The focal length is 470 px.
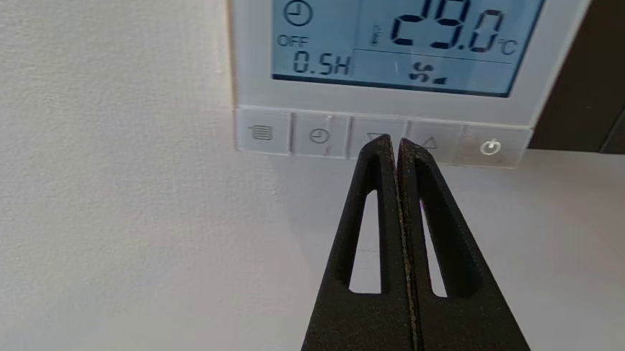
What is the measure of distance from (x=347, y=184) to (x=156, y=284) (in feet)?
0.314

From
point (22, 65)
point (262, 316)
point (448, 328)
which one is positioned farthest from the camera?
point (262, 316)

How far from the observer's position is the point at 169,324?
8.76 inches

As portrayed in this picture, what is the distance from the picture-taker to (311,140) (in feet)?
0.440

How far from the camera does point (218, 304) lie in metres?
0.212

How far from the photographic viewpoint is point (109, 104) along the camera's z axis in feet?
0.483

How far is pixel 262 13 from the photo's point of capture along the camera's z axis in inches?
4.34

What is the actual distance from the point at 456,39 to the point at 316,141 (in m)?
0.047

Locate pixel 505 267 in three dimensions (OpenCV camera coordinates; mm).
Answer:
(82, 39, 192)

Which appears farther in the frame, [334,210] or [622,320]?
[622,320]

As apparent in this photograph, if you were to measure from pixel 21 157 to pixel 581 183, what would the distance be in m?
0.193

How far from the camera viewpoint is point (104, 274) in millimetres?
199

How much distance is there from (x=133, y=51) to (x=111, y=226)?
75mm

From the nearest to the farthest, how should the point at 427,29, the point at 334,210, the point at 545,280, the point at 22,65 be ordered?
the point at 427,29 < the point at 22,65 < the point at 334,210 < the point at 545,280

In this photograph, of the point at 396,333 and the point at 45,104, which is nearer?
the point at 396,333

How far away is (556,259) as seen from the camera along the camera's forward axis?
0.189 meters

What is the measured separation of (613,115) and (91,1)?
0.499ft

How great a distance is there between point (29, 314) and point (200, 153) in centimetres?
12.3

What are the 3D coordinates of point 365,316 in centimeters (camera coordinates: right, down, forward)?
(0.9, 2.4, 7.9)

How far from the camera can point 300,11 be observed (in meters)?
0.110

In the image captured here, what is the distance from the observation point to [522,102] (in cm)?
12.3

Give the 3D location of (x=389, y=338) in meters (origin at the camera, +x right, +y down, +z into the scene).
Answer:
(0.013, 0.026, 0.075)

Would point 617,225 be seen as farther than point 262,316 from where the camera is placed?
No
